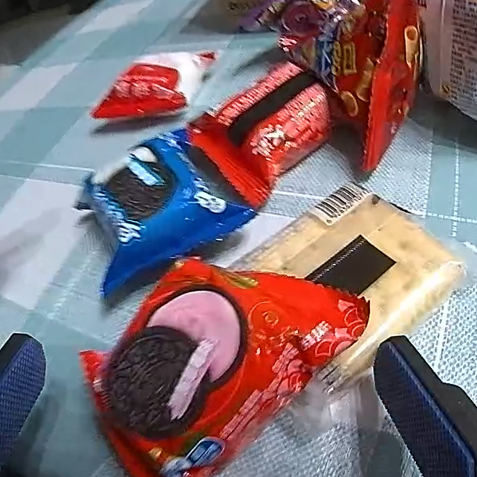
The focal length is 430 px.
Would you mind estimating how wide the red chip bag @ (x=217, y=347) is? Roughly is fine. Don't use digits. Two inches
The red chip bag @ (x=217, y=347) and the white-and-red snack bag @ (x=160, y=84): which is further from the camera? The white-and-red snack bag
